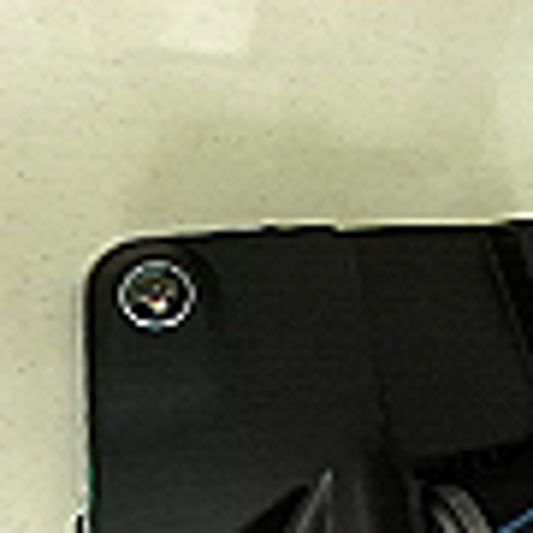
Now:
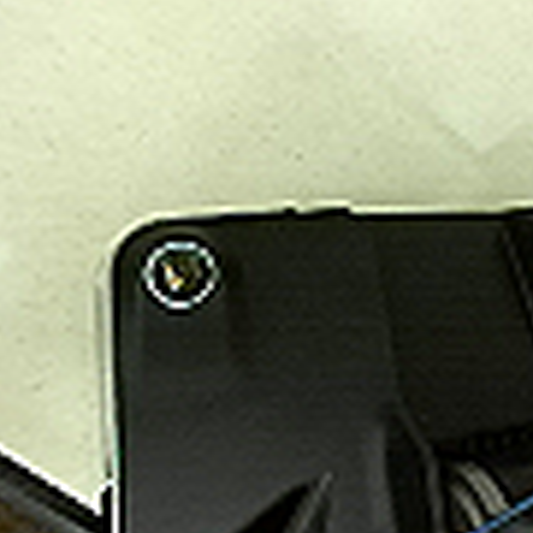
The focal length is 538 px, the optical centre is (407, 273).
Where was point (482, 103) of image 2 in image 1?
[385, 78]
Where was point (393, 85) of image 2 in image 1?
[288, 85]
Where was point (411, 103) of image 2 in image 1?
[311, 99]
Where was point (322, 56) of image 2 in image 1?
[203, 74]
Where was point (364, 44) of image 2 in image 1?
[244, 49]
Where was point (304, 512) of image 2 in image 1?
on the gripper
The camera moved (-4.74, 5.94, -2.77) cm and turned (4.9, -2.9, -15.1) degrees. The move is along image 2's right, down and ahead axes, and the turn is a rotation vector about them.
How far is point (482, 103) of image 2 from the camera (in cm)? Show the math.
Same point in image 1: (385, 78)
Lens distortion: small
Without the rotation = (385, 78) rotated by (-4.9, 2.9, 15.1) degrees = (456, 132)
Disparity in y = 132 − 103 = 29 px
Pixels from centre = 132 − 273 = -141 px
Depth = (focal length × move down − pixels from centre × move ahead) / disparity = (538 × 5.94 − (-141) × (-2.77)) / 29 = (3195.72 − 390.57) / 29 = 2805.15 / 29 = 96.7 cm
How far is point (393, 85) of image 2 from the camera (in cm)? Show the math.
Same point in image 1: (288, 85)
Lens distortion: small
Without the rotation = (288, 85) rotated by (-4.9, 2.9, 15.1) degrees = (364, 116)
Disparity in y = 116 − 85 = 31 px
Pixels from centre = 116 − 273 = -157 px
Depth = (focal length × move down − pixels from centre × move ahead) / disparity = (538 × 5.94 − (-157) × (-2.77)) / 31 = (3195.72 − 434.89) / 31 = 2760.83 / 31 = 89.1 cm
